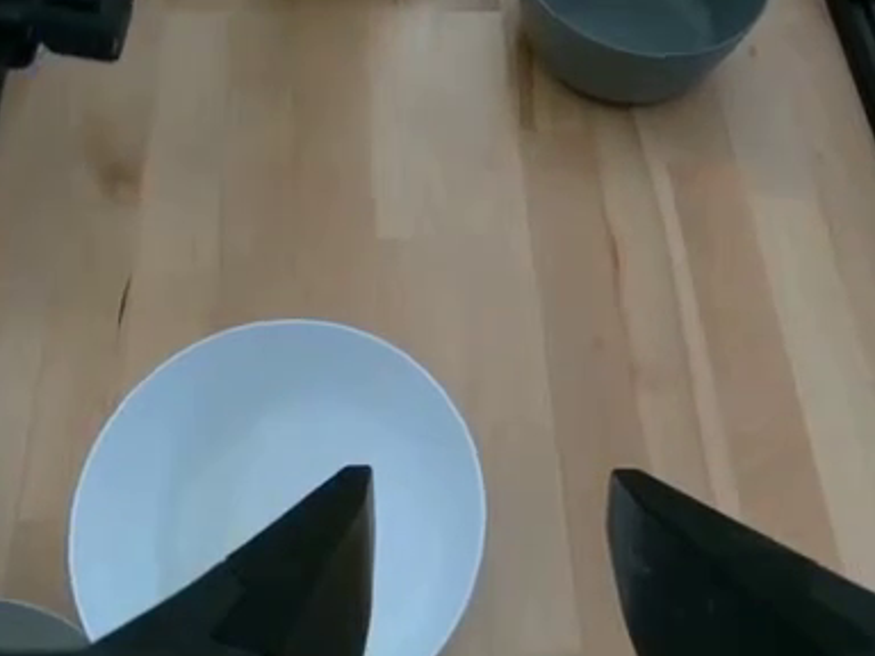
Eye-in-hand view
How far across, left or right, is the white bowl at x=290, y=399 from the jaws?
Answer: left: 0.067 meters
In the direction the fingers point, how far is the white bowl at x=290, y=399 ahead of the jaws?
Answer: approximately 0.216 meters
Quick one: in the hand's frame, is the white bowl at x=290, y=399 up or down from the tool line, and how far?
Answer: down: 0.065 meters
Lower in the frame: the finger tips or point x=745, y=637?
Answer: point x=745, y=637
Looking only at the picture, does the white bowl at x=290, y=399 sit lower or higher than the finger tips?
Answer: higher
